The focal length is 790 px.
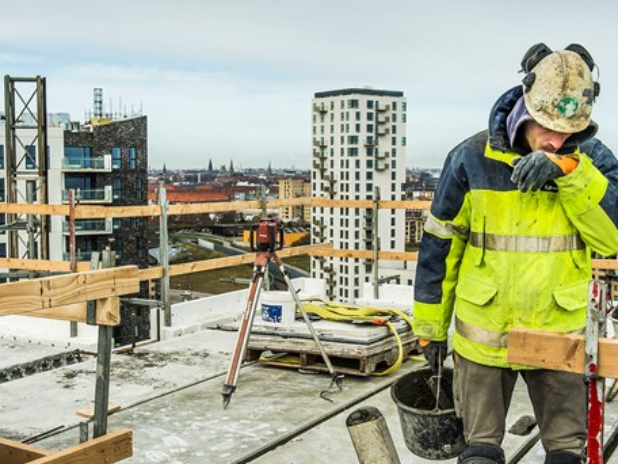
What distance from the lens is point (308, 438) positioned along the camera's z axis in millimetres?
4431

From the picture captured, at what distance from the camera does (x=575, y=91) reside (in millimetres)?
2705

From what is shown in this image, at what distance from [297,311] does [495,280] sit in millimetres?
3712

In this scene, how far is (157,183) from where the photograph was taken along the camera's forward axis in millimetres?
7110

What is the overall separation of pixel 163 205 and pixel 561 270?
191 inches

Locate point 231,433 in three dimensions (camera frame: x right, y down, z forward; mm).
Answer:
(-447, 1155, 4535)

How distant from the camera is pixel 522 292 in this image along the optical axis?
2.87m

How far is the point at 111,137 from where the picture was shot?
43.0 metres

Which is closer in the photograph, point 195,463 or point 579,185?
point 579,185

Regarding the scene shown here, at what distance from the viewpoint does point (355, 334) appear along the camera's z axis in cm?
588

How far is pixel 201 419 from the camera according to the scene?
4.77 m

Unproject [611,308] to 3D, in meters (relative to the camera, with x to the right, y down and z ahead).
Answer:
(2.16, 0.55, 5.69)

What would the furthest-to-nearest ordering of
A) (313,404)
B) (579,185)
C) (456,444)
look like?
(313,404), (456,444), (579,185)

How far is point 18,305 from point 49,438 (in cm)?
153

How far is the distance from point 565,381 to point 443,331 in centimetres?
58

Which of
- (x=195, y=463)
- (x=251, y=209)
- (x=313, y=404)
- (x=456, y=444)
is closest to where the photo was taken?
(x=456, y=444)

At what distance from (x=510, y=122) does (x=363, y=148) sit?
7125 centimetres

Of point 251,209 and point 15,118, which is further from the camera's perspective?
point 15,118

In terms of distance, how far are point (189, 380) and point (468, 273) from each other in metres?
3.09

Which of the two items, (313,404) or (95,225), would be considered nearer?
(313,404)

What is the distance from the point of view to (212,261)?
7701 millimetres

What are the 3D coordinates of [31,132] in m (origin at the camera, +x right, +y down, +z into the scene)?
(-14.82, -5.33, 42.05)

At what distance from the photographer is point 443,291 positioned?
3242 millimetres
